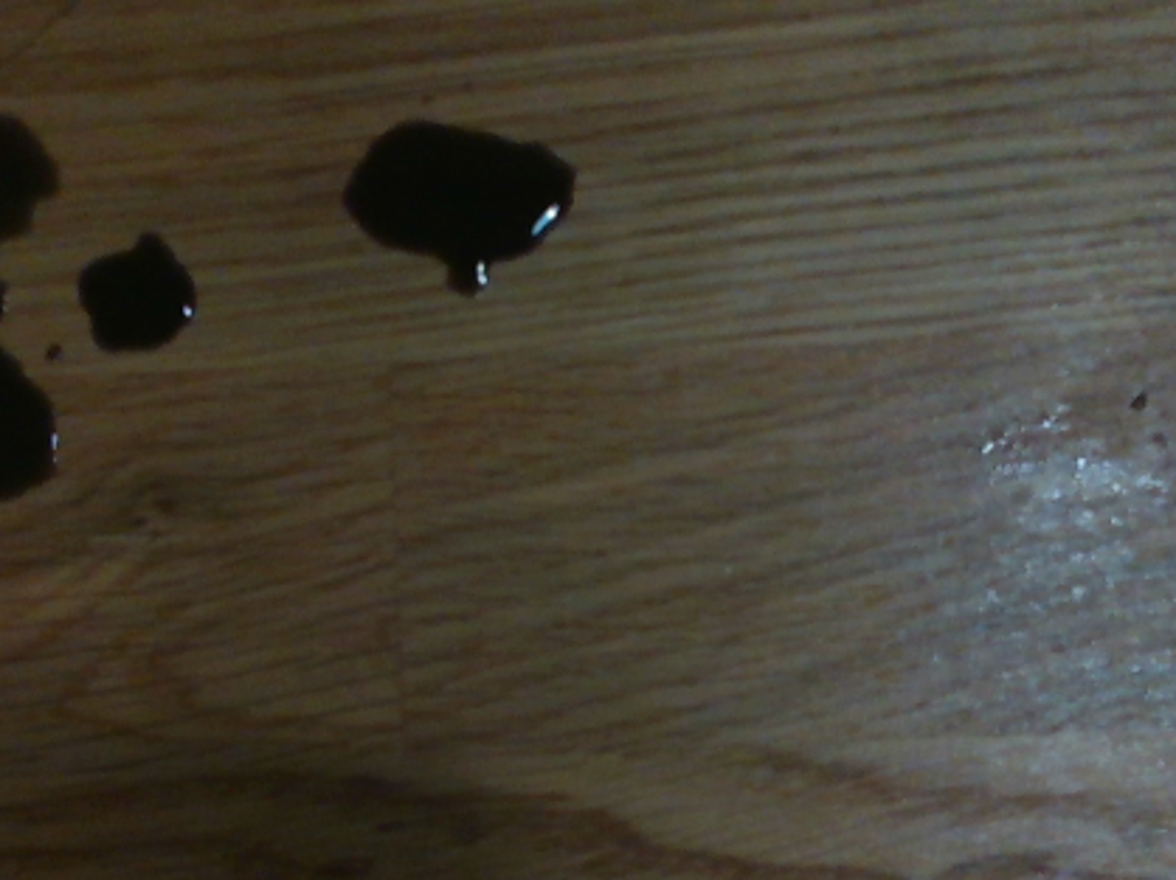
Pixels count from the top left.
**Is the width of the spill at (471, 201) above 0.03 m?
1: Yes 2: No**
2

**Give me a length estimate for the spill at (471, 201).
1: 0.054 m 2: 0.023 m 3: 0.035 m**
2

